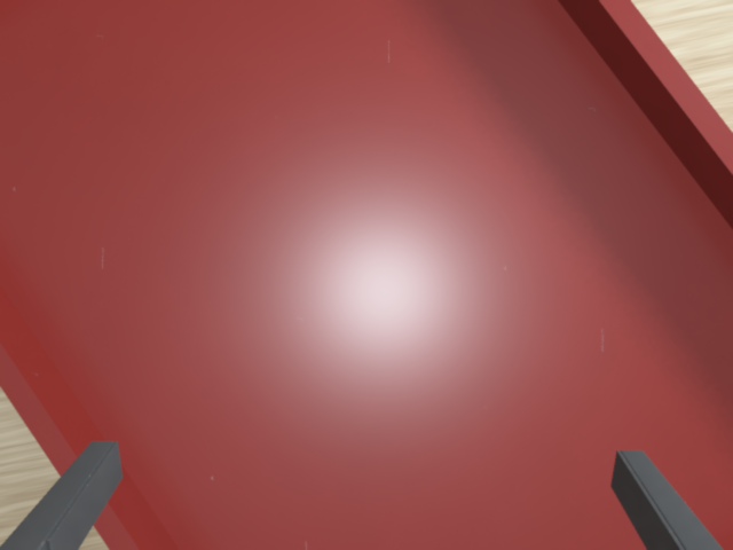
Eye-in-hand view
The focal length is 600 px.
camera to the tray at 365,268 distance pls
18.3 cm
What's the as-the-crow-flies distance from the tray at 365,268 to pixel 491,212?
4.2 cm
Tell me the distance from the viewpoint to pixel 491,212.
18.2 cm
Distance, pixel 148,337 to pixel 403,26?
12.3 cm
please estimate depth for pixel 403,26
18.6 cm
